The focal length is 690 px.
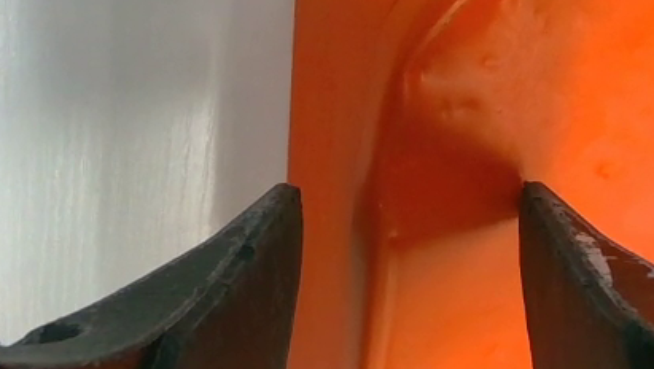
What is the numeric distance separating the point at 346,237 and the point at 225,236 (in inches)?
1.35

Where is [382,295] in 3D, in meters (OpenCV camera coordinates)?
(0.012, 0.022, 0.140)

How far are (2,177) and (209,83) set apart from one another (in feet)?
0.17

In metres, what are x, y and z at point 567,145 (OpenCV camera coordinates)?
(0.049, -0.008, 0.137)

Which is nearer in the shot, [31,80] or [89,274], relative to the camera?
[31,80]

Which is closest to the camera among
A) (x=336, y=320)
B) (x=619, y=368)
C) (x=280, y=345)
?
(x=619, y=368)

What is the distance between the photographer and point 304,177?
167 millimetres

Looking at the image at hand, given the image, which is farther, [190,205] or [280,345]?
[190,205]

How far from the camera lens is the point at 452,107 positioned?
12.5cm

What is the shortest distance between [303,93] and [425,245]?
5.2 cm

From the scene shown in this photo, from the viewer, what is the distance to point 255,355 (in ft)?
0.35

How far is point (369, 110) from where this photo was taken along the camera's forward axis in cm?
12.8

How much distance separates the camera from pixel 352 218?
13.8 centimetres

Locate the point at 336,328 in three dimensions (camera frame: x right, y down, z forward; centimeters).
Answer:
(0.3, 3.1, 15.4)

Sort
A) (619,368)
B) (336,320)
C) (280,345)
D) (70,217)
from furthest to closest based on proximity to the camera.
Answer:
1. (70,217)
2. (336,320)
3. (280,345)
4. (619,368)

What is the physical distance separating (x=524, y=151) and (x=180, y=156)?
0.296ft

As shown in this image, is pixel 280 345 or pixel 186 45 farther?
pixel 186 45

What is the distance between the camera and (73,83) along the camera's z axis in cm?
16.5

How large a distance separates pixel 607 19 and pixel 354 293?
0.07 m

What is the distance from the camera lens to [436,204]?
0.13m

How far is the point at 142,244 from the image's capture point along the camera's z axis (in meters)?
0.19

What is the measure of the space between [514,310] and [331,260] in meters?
0.04

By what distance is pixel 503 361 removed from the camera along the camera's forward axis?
6.24 inches
